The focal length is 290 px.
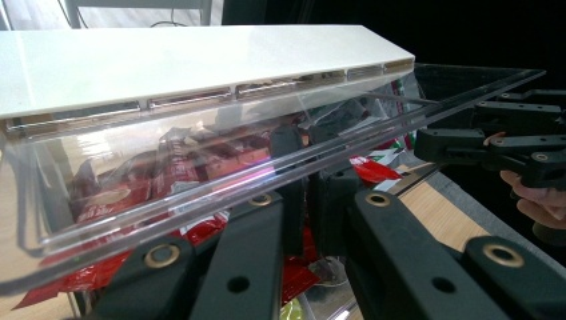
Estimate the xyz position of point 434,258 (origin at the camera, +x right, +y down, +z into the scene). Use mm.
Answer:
(29, 19, 56)

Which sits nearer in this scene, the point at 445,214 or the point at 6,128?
the point at 6,128

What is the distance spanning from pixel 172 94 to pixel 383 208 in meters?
0.10

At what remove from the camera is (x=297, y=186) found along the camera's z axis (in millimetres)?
85

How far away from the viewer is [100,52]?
0.444 feet

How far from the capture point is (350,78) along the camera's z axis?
0.21 metres

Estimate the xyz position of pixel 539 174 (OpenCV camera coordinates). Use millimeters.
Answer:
(146, 8, 164)

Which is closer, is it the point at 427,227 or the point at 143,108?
the point at 143,108

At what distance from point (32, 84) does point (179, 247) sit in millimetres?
99

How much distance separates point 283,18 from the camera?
1.36 meters

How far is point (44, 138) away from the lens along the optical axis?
0.307 feet

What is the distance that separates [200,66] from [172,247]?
0.11m

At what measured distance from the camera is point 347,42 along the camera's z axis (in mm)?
228

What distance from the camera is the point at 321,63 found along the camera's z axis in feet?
0.61

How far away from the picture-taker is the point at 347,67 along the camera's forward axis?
7.77 inches

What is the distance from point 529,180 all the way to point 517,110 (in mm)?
66

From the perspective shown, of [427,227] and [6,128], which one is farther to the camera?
[427,227]
